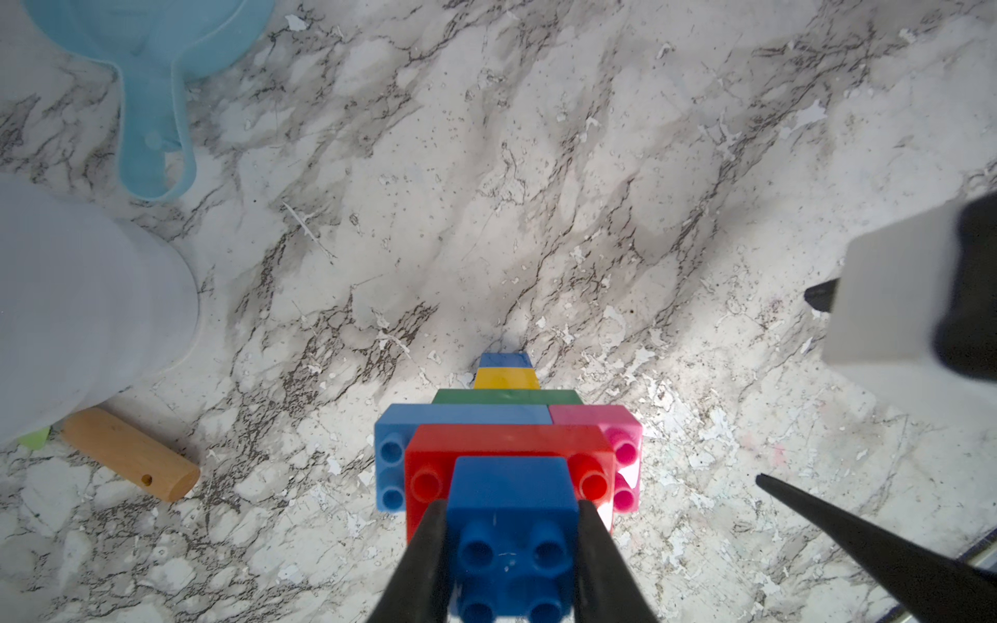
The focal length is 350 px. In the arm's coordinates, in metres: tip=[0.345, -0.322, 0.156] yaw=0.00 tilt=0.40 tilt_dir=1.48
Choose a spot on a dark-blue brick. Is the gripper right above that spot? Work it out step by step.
Dark-blue brick: pixel (512, 545)
Where the gripper would land: (503, 515)
Gap right in the picture ≈ 0.001 m
Gap up in the picture ≈ 0.009 m (measured in the arm's xy plane; from this camera angle, the point appears below the landing spot)
Picture right, in the arm's axes = (cos(yaw), sin(yaw)) = (cos(0.00), sin(0.00)) = (1.000, 0.000)
Picture up, in the arm's axes = (-sin(yaw), cos(yaw)) = (0.000, 1.000)
Move = gap right · picture right + gap up · picture up = 0.001 · (1.000, 0.000) + 0.009 · (0.000, 1.000) = (0.001, 0.009) m
Goal = tip + move = (0.345, -0.322) + (0.001, 0.009) = (0.346, -0.313) m
Length of the move = √(0.001² + 0.009²) = 0.009 m
Lined up (within 0.02 m)? 0.009 < 0.02, so yes
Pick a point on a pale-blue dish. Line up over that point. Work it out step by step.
Pale-blue dish: pixel (145, 48)
Where the gripper would land: (503, 515)
Gap right in the picture ≈ -0.203 m
Gap up in the picture ≈ 0.189 m
Picture right, in the arm's axes = (cos(yaw), sin(yaw)) = (cos(0.00), sin(0.00)) = (1.000, 0.000)
Picture up, in the arm's axes = (-sin(yaw), cos(yaw)) = (0.000, 1.000)
Move = gap right · picture right + gap up · picture up = -0.203 · (1.000, 0.000) + 0.189 · (0.000, 1.000) = (-0.203, 0.189) m
Goal = tip + move = (0.345, -0.322) + (-0.203, 0.189) = (0.142, -0.133) m
Length of the move = √((-0.203)² + 0.189²) = 0.277 m
Lined up before the move (within 0.02 m)? 0.277 ≥ 0.02, so no
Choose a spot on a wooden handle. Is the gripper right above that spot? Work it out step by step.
Wooden handle: pixel (132, 456)
Where the gripper would land: (503, 515)
Gap right in the picture ≈ -0.224 m
Gap up in the picture ≈ -0.037 m (measured in the arm's xy plane; from this camera angle, the point appears above the landing spot)
Picture right, in the arm's axes = (cos(yaw), sin(yaw)) = (cos(0.00), sin(0.00)) = (1.000, 0.000)
Picture up, in the arm's axes = (-sin(yaw), cos(yaw)) = (0.000, 1.000)
Move = gap right · picture right + gap up · picture up = -0.224 · (1.000, 0.000) + (-0.037) · (0.000, 1.000) = (-0.224, -0.037) m
Goal = tip + move = (0.345, -0.322) + (-0.224, -0.037) = (0.121, -0.359) m
Length of the move = √((-0.224)² + (-0.037)²) = 0.227 m
Lined up (within 0.02 m)? 0.227 ≥ 0.02, so no
